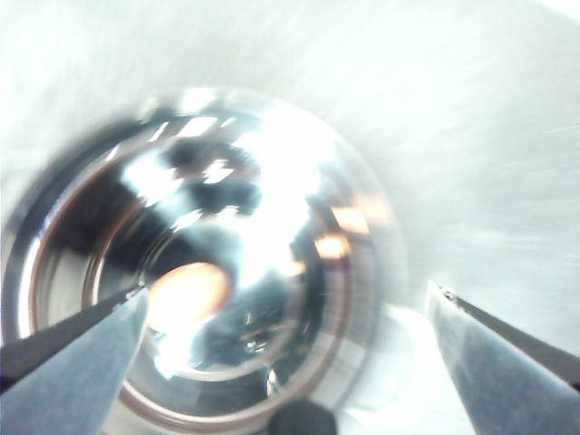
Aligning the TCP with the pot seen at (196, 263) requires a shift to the left.
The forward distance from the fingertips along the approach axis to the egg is 18.3 cm.
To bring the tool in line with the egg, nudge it left.
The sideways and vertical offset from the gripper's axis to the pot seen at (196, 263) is 8.7 cm to the left and 9.3 cm down.
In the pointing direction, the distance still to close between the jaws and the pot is 19.8 cm.
